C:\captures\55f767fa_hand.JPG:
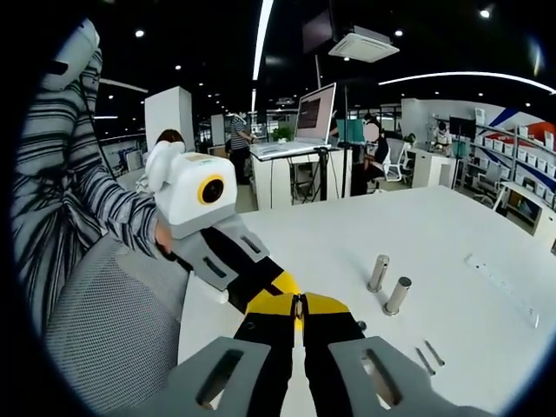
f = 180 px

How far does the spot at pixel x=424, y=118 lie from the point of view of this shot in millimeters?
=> Around 3594 mm
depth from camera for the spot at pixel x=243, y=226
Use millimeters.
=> Around 191 mm
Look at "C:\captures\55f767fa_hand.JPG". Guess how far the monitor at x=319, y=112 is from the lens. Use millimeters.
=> Around 640 mm
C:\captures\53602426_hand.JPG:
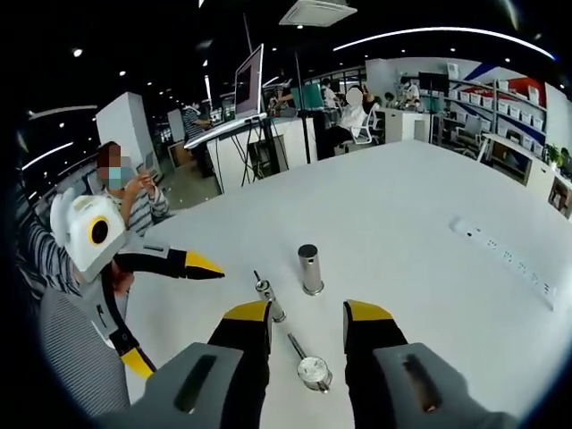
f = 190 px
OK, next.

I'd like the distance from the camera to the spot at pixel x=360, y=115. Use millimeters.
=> Around 2015 mm
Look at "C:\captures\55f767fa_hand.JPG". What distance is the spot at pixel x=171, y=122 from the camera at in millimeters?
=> Around 2649 mm
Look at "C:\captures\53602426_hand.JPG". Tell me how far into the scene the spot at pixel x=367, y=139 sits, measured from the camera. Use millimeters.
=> Around 2187 mm
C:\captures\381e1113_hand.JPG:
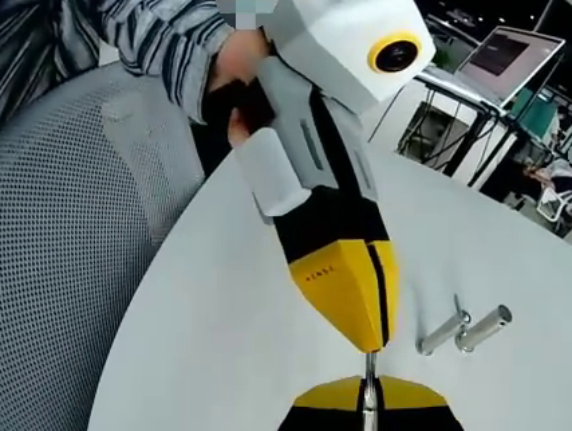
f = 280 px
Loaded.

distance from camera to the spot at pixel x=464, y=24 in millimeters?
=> Around 3044 mm
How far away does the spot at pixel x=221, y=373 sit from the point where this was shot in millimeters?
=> Around 178 mm
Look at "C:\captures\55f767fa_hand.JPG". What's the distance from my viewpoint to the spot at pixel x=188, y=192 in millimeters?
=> Around 126 mm
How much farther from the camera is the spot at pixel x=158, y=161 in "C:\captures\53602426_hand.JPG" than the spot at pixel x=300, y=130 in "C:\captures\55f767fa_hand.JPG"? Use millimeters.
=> 2693 mm
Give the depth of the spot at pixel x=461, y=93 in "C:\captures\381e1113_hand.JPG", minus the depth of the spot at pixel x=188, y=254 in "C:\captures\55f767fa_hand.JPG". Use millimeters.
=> 311 mm
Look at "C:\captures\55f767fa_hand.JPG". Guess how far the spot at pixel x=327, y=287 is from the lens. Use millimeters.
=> Around 284 mm
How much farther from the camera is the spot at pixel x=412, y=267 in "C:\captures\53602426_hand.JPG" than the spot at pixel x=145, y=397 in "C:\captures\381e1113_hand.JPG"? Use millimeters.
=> 63 mm
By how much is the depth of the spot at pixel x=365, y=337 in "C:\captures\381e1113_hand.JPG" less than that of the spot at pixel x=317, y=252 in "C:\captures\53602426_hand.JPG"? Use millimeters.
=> 83 mm
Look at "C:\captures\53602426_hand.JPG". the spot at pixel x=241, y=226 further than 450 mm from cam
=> No
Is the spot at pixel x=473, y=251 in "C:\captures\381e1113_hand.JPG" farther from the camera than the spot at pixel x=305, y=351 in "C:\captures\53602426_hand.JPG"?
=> Yes
